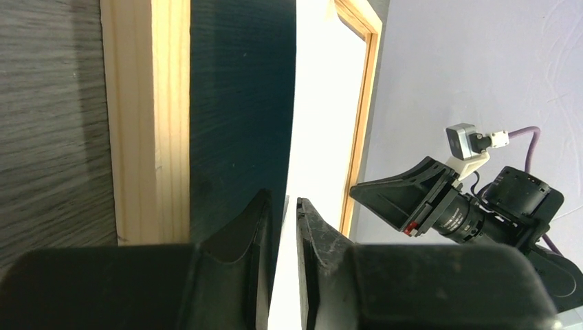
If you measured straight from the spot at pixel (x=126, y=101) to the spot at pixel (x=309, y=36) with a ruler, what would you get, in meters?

About 0.163 meters.

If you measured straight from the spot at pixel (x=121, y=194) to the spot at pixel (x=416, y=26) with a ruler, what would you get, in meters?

About 0.550 meters.

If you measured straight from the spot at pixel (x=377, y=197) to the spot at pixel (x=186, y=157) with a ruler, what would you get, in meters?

About 0.330 meters.

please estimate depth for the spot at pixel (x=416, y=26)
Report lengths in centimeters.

The camera is 50.7 centimeters from the spot at pixel (x=416, y=26).

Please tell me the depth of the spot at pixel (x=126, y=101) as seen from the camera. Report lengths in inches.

It's about 3.5 inches away.

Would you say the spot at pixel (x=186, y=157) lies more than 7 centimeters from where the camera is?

Yes

